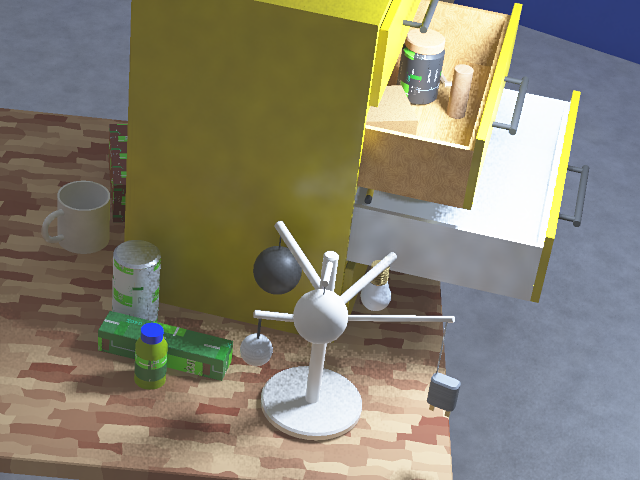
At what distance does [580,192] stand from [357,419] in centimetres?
48.1

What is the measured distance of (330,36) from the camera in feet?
6.016

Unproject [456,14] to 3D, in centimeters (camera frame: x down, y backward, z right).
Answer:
(-34.5, -223.6, 20.9)

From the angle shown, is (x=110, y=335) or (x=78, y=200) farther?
(x=78, y=200)

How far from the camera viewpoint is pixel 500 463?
10.782 feet

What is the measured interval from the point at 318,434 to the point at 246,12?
1.844ft

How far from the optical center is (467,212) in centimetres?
216.9

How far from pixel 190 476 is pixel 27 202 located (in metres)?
0.641

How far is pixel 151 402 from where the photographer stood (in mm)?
1976

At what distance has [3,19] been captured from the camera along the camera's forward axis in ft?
15.366

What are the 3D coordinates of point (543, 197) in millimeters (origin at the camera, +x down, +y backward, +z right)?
(-65, -2222, 340)

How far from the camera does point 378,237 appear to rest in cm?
201.4

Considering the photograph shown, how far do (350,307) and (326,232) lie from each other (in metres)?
0.165

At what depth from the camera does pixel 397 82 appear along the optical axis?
7.078ft

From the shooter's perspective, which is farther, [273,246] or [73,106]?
[73,106]

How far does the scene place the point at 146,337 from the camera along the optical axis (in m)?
1.951

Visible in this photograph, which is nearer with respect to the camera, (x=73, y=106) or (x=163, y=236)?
(x=163, y=236)
